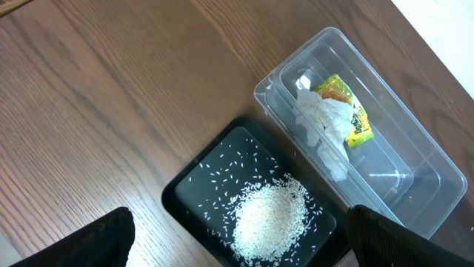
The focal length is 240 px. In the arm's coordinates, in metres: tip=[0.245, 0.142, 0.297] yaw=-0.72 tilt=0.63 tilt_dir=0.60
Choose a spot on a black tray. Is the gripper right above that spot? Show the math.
Black tray: at (191, 193)
Where the gripper would land: (203, 182)
Offset right in the image ~ -0.019 m
Offset up in the image ~ -0.018 m
Image right, in the arm's axes = (cos(yaw), sin(yaw)) = (cos(-0.72), sin(-0.72)) = (0.752, -0.659)
Image up, in the arm's axes = (-sin(yaw), cos(yaw)) = (0.659, 0.752)
Move = offset right * image right + offset up * image up = -0.019 * (0.752, -0.659) + (-0.018) * (0.659, 0.752) = (-0.026, -0.001) m
Goal = tip + move = (0.245, 0.142) + (-0.026, -0.001) = (0.219, 0.141) m
Length of the move = sqrt((-0.026)**2 + (-0.001)**2) = 0.026 m
Lined up (within 0.02 m)? 0.026 >= 0.02, so no
